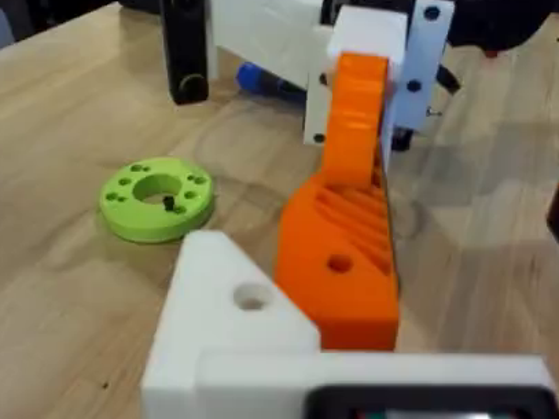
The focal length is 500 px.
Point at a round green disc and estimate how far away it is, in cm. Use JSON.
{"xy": [143, 217], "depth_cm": 37.7}
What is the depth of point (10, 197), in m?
0.415
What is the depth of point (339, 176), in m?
0.183
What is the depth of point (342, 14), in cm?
22.9
